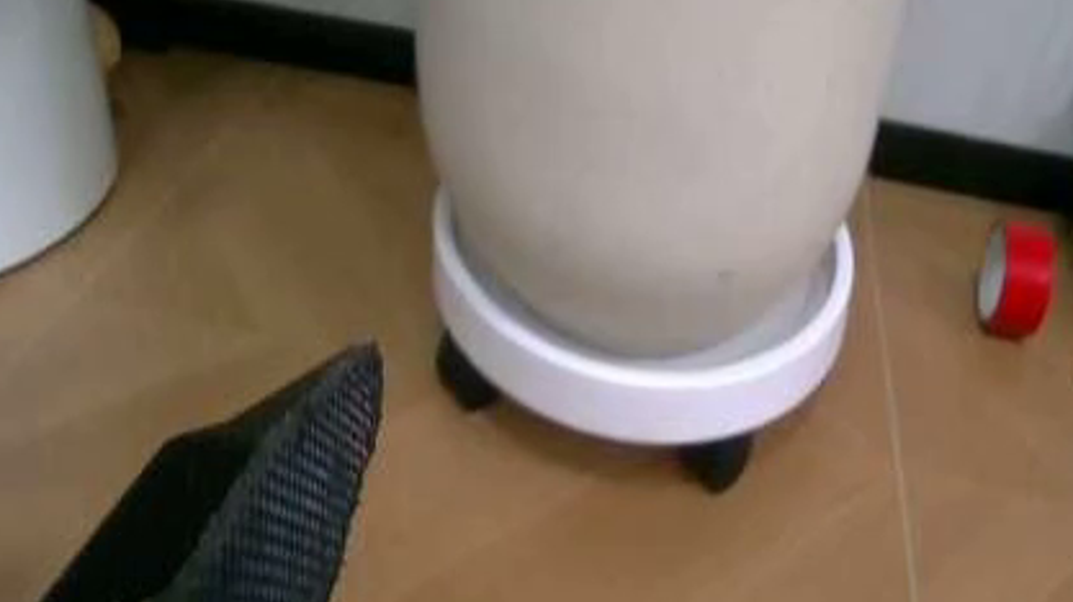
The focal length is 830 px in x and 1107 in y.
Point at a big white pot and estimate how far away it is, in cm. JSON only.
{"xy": [641, 19], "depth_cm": 50.3}
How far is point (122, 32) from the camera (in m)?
1.126
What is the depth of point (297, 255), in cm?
87.3
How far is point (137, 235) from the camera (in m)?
0.870
